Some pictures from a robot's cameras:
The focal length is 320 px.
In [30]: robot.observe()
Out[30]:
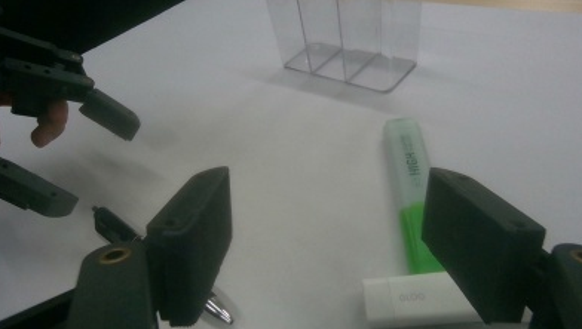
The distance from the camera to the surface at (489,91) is 254 mm.
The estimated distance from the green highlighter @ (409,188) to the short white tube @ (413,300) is 69 mm.
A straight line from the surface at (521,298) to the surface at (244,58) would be 366 mm long.
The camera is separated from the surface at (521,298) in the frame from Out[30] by 67 mm.
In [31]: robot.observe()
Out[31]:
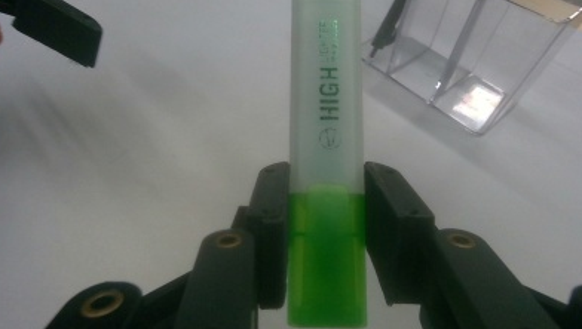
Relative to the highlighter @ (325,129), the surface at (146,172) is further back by 121 mm.
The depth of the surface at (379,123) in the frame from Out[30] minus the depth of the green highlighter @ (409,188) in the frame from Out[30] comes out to 67 mm.
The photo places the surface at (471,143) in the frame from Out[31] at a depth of 220 mm.
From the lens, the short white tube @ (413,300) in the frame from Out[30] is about 136 mm away.
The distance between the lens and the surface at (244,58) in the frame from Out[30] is 382 mm.
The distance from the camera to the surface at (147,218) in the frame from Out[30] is 233 mm.
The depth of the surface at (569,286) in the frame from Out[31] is 164 mm.
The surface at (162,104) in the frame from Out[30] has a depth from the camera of 343 mm.
